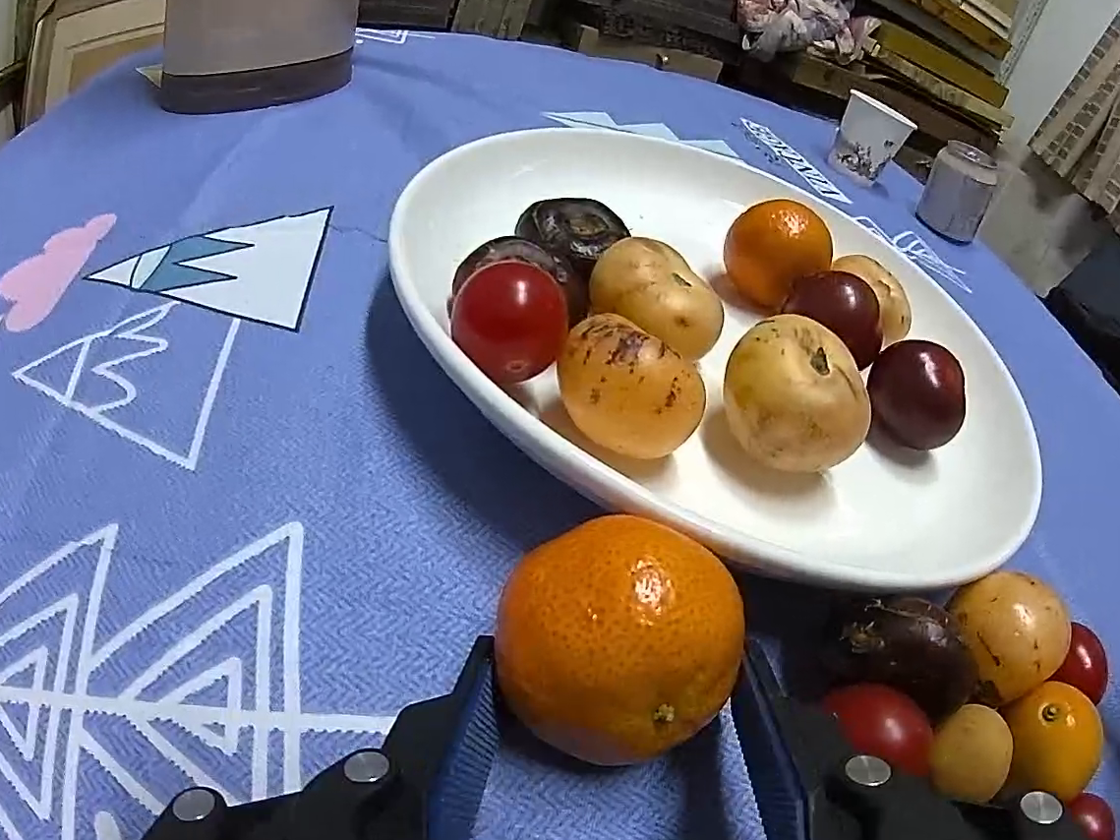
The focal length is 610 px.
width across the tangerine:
4.5 cm.
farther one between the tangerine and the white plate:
The white plate.
